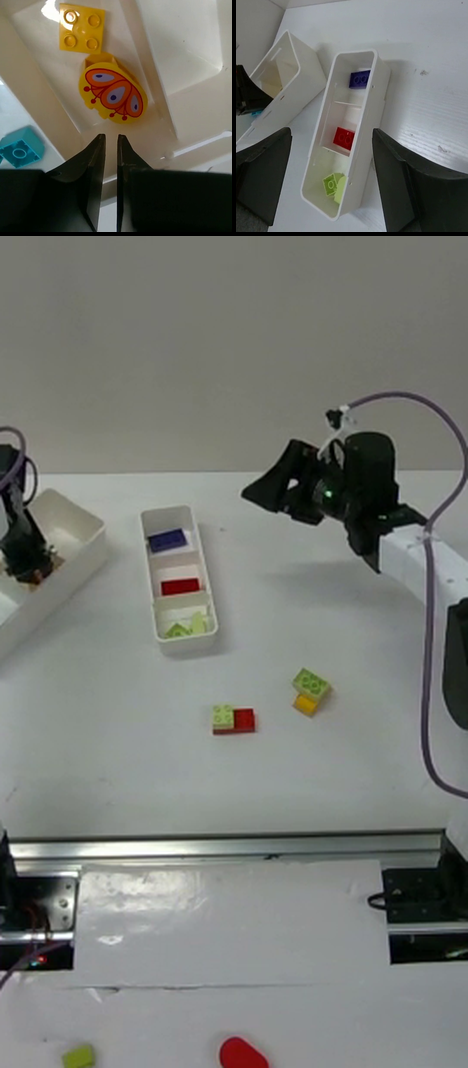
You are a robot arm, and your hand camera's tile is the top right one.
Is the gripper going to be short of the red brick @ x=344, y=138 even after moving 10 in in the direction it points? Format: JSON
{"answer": false}
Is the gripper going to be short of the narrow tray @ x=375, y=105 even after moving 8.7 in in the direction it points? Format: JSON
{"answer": false}
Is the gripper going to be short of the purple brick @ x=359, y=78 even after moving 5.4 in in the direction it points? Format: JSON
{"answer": true}
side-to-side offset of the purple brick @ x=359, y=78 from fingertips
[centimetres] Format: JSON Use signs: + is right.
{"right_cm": 4.4}
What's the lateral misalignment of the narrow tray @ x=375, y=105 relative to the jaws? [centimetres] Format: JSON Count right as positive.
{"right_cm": 6.4}
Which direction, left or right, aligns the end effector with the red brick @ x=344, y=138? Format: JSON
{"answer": "right"}
